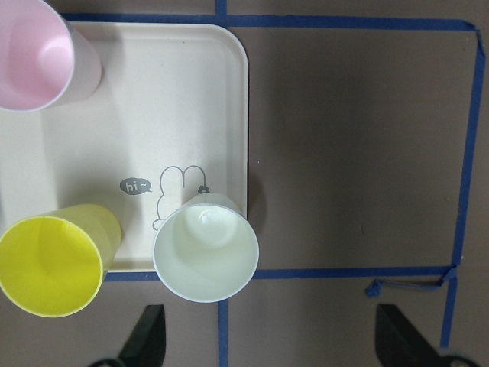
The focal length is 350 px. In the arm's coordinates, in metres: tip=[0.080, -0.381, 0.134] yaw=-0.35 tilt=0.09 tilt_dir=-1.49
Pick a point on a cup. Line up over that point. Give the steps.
Cup: pixel (206, 242)
Going straight down, the gripper lands at: (258, 236)
Gap right in the image ≈ -0.042 m
Gap up in the image ≈ -0.019 m
Image right, in the arm's axes = (cos(yaw), sin(yaw)) = (cos(-0.35), sin(-0.35)) = (0.939, -0.343)
Image up, in the arm's axes = (-sin(yaw), cos(yaw)) = (0.343, 0.939)
Move = gap right × image right + gap up × image up = -0.042 × (0.939, -0.343) + (-0.019) × (0.343, 0.939) = (-0.046, -0.003) m
Target = tip + move = (0.080, -0.381) + (-0.046, -0.003) = (0.034, -0.384) m
Distance to move = √((-0.046)² + (-0.003)²) = 0.046 m
Lined up already (within 0.02 m)? 0.046 ≥ 0.02, so no
